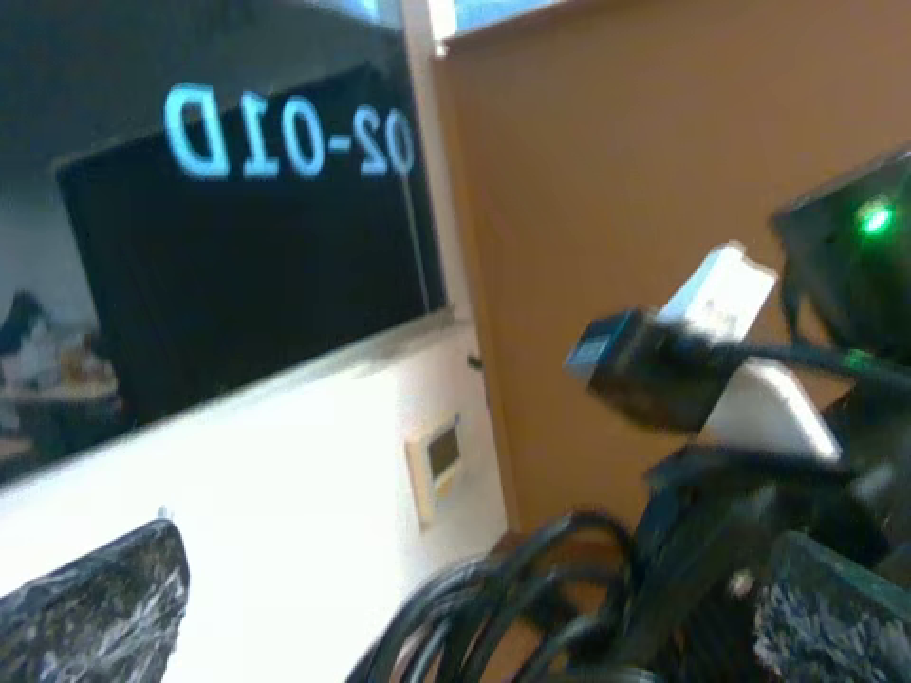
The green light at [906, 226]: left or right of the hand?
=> Right.
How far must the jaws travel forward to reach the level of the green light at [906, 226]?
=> 12.7 centimeters.
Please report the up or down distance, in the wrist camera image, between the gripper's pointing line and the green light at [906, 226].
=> 1.8 centimeters up.
